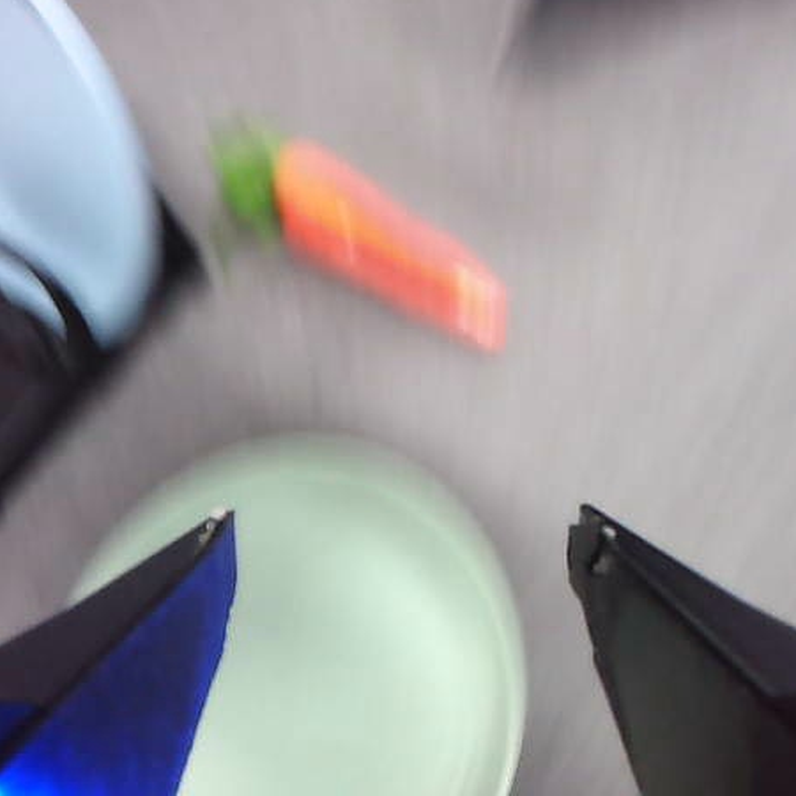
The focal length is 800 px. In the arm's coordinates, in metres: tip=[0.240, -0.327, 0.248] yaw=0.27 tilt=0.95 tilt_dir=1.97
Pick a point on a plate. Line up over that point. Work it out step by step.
Plate: pixel (358, 635)
Spot straight below the gripper: (508, 748)
Gap right in the picture ≈ -0.062 m
Gap up in the picture ≈ 0.046 m
Picture right, in the arm's axes = (cos(yaw), sin(yaw)) = (cos(0.27), sin(0.27)) = (0.964, 0.267)
Picture up, in the arm's axes = (-sin(yaw), cos(yaw)) = (-0.267, 0.964)
Move = gap right · picture right + gap up · picture up = -0.062 · (0.964, 0.267) + 0.046 · (-0.267, 0.964) = (-0.072, 0.028) m
New position = tip + move = (0.240, -0.327) + (-0.072, 0.028) = (0.168, -0.299) m
Distance to move = √((-0.072)² + 0.028²) = 0.077 m
Lined up before the move (within 0.02 m)? 0.077 ≥ 0.02, so no
